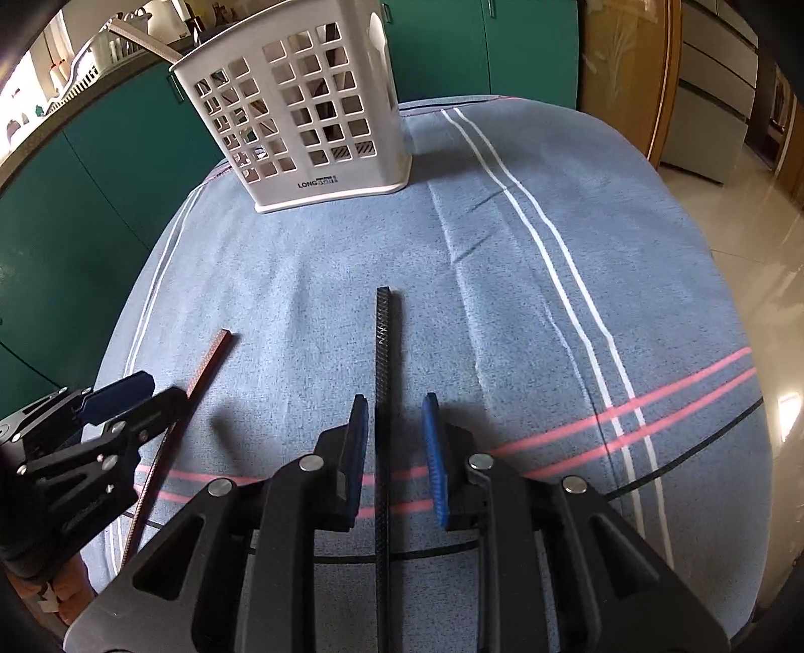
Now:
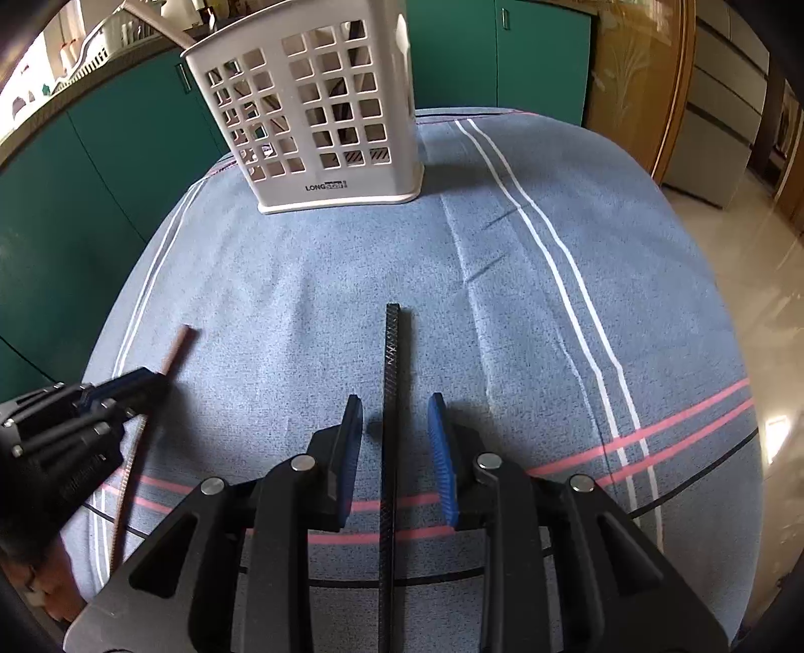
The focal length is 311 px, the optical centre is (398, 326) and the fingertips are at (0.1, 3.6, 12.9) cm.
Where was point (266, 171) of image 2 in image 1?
[259, 172]
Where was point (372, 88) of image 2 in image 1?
[352, 85]
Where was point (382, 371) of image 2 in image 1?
[374, 351]
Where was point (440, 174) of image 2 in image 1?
[427, 162]
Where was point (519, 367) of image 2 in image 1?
[507, 341]
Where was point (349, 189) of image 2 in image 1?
[339, 183]
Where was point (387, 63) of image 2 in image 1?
[364, 61]
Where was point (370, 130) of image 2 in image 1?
[353, 125]
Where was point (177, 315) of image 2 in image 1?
[182, 314]
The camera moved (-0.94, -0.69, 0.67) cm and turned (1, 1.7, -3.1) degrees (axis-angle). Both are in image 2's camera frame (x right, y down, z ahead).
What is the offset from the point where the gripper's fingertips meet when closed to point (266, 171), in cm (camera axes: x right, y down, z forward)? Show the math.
Match in image 1: (259, 172)
Lens distortion: too large to triangulate
Estimated depth ≈ 19.7 cm
Right of the camera ≈ -9.9 cm
Down from the camera ≈ -11.7 cm
Offset = (right, down, depth) − fingertips = (-9.9, -11.7, 19.7) − (0.1, 3.6, 12.9) = (-10.0, -15.3, 6.8) cm
Would the fingertips close on that exact spot? no
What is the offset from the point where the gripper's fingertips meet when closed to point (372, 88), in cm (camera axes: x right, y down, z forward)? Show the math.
Match in image 1: (352, 85)
Lens distortion: too large to triangulate
Estimated depth ≈ 14.0 cm
Right of the camera ≈ -1.5 cm
Down from the camera ≈ -13.8 cm
Offset = (right, down, depth) − fingertips = (-1.5, -13.8, 14.0) − (0.1, 3.6, 12.9) = (-1.6, -17.4, 1.1) cm
Would the fingertips close on that exact spot? no
